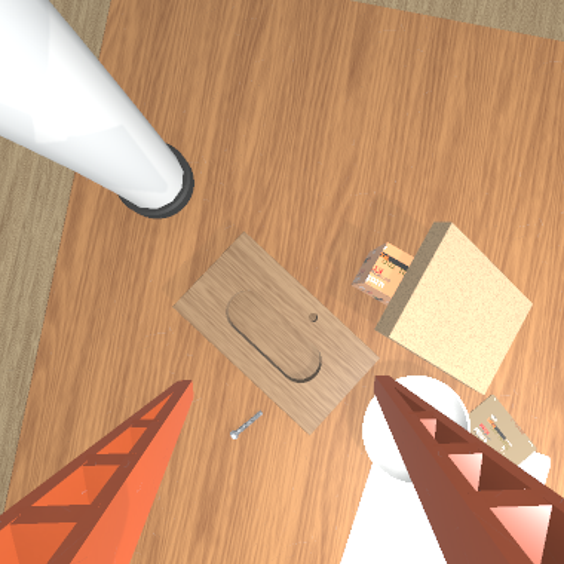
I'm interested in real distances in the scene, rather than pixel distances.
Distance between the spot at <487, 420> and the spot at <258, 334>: 29.9 centimeters
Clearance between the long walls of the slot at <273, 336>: 4.6 centimeters
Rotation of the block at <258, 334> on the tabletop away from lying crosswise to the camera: 43 degrees
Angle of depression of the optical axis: 87 degrees
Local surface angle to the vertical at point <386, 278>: 90 degrees
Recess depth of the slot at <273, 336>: 1.7 centimeters
